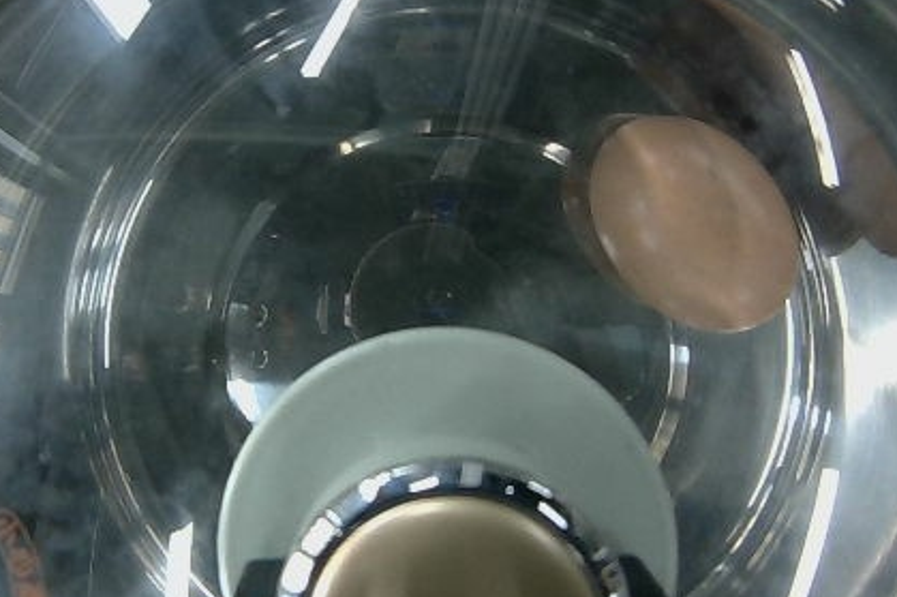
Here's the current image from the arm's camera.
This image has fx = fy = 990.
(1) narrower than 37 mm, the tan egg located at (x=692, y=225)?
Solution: no
